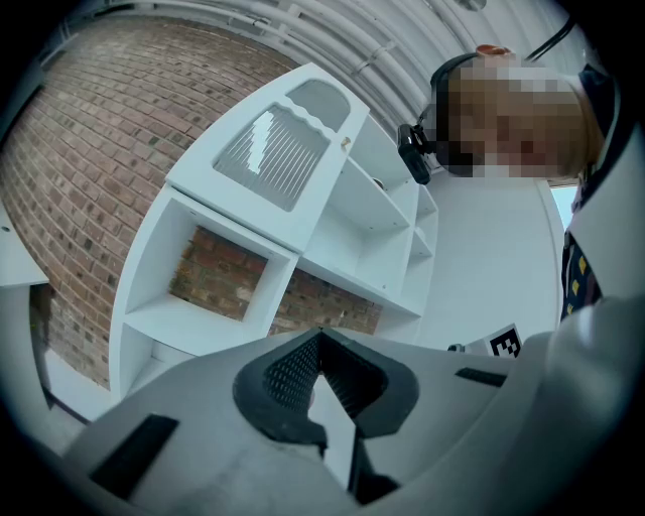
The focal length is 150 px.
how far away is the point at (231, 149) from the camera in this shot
24.0 centimeters
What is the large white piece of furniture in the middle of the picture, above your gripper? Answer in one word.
Cabinet
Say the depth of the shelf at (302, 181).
31.8 centimeters
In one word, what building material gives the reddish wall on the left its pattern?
Brick
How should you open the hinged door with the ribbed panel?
Pull gently on its small knob
